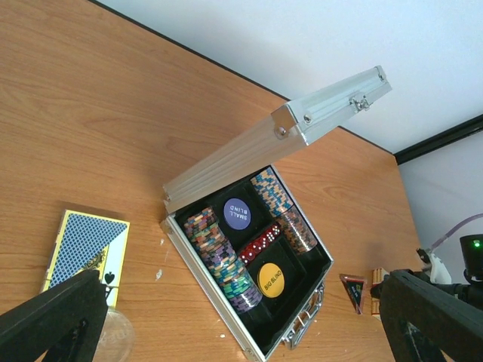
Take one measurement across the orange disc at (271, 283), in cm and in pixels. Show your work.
True size ≈ 4.8 cm
Opposite edges: (271, 262), (271, 298)
Size in pixels = 298 - 262 = 36 px
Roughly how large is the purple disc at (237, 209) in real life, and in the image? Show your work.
True size ≈ 4.6 cm
Opposite edges: (237, 198), (237, 229)
Size in pixels = 229 - 198 = 31 px
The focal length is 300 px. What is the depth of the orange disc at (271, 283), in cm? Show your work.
Distance from the camera = focal length × true size / size in pixels = 300 × 4.8 / 36 = 40.0 cm
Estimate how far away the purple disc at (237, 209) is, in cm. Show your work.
Distance from the camera = focal length × true size / size in pixels = 300 × 4.6 / 31 = 44.5 cm
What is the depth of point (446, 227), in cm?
75.6
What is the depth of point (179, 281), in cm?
35.2
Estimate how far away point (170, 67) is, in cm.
47.7
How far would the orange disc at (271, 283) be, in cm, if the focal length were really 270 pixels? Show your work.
Distance from the camera = focal length × true size / size in pixels = 270 × 4.8 / 36 = 36.0 cm
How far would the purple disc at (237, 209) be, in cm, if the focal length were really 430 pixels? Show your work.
Distance from the camera = focal length × true size / size in pixels = 430 × 4.6 / 31 = 63.8 cm
